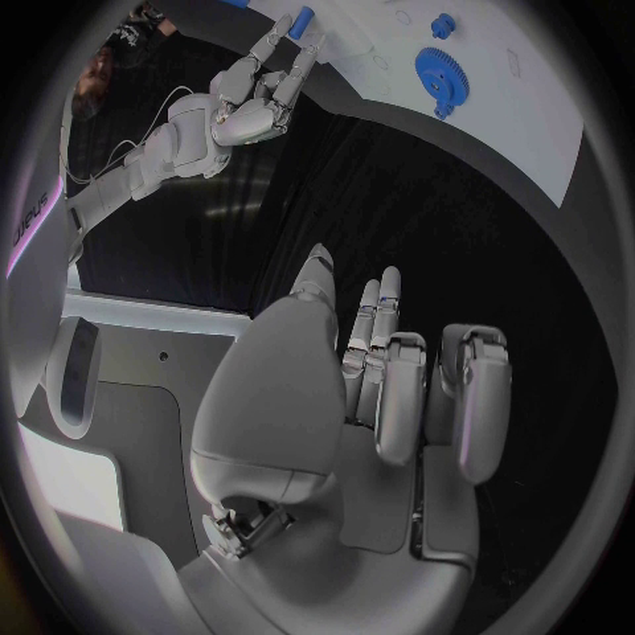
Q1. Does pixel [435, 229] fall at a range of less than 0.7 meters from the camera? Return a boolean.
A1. true

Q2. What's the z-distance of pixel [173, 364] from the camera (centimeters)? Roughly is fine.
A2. around 99 centimeters

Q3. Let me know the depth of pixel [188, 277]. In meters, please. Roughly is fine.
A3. around 1.09 meters

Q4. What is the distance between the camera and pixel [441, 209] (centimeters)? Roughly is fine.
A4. around 41 centimeters

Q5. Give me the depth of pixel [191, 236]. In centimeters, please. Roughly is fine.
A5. around 94 centimeters

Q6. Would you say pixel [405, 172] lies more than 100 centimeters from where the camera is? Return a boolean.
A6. false

